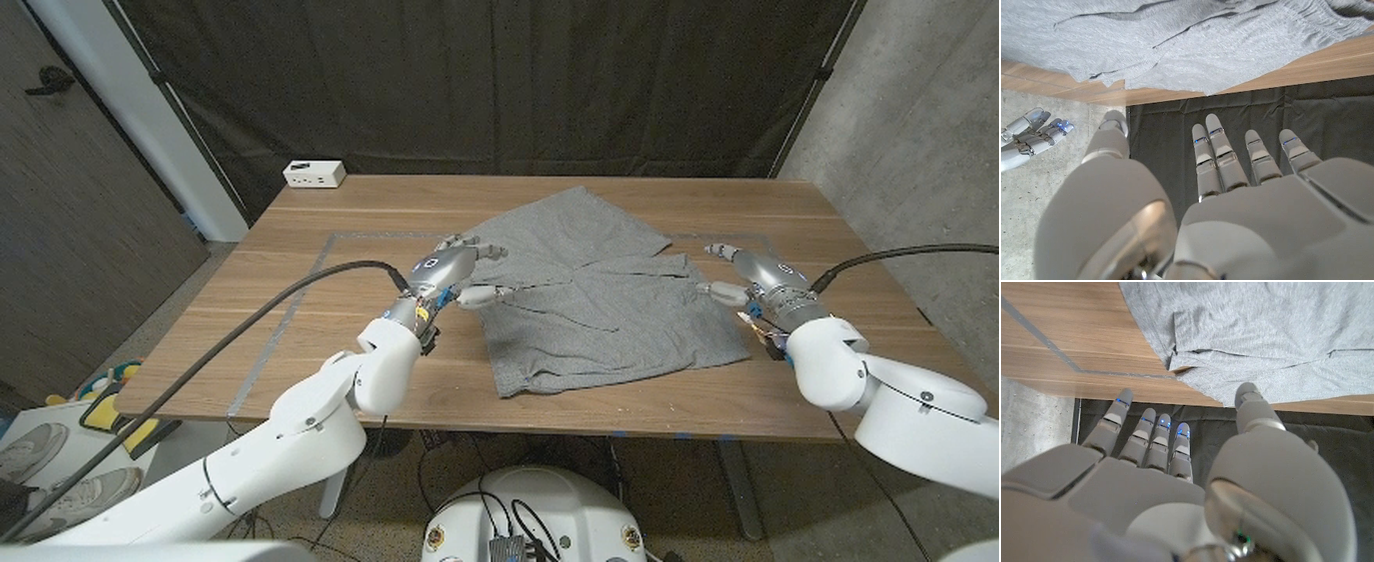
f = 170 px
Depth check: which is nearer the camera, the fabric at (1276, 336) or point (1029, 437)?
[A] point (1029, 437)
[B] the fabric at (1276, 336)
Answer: B
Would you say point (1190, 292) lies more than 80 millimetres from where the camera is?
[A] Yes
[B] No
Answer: A
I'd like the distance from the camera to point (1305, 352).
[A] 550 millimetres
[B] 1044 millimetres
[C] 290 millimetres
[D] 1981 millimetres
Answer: C
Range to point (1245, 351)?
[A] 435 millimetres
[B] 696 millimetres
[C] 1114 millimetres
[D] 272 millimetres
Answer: D
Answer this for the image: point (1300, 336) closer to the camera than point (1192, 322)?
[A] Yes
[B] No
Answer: B
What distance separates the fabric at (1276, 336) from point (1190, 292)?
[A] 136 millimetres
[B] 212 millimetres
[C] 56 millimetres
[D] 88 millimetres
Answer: A
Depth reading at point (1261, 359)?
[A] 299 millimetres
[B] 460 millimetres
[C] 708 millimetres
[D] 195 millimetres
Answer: A
